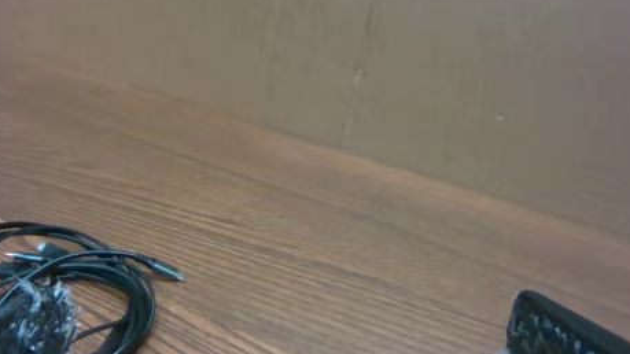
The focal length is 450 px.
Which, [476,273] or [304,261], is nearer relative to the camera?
[304,261]

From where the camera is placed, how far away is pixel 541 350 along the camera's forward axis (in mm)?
88

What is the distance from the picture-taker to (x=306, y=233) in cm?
45.7

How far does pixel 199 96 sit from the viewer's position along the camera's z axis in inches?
28.14

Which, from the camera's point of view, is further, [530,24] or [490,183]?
[490,183]

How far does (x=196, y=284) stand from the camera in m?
0.365

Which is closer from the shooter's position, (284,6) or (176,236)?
(176,236)

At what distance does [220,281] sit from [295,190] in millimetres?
184

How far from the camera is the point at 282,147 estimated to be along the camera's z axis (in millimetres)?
630

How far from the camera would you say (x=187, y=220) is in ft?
1.442

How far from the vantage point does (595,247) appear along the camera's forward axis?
0.544m

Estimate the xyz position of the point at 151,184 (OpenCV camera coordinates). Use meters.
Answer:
(-0.180, 0.008, 0.483)

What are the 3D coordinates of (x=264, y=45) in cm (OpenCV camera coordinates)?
(-7.5, -19.4, 64.6)

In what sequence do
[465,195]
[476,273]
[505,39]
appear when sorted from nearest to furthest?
[476,273] < [505,39] < [465,195]

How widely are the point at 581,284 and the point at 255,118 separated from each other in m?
0.472

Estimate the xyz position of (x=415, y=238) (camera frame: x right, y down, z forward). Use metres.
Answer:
(0.107, 0.065, 0.487)

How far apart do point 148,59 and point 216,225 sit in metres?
0.414

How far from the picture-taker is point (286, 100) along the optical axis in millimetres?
666

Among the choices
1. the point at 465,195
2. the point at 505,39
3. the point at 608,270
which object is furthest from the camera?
the point at 465,195

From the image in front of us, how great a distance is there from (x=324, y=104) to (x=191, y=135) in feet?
0.641

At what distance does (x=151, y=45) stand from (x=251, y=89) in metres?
0.193

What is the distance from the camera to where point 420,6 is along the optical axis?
0.558 m

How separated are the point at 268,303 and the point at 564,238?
38.7cm
